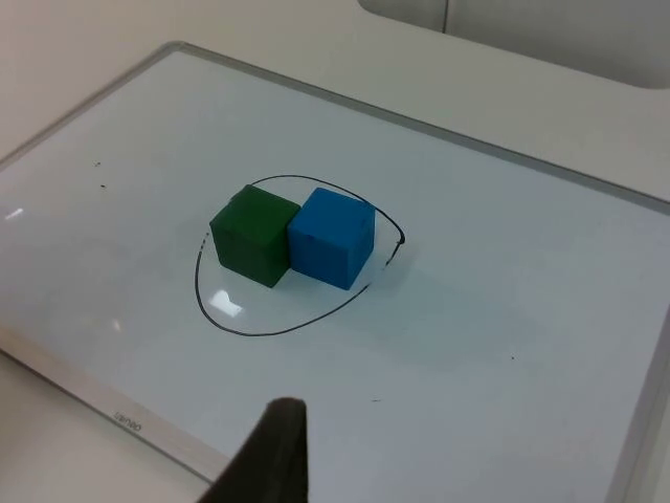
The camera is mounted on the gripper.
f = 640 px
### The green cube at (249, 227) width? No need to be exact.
6 cm

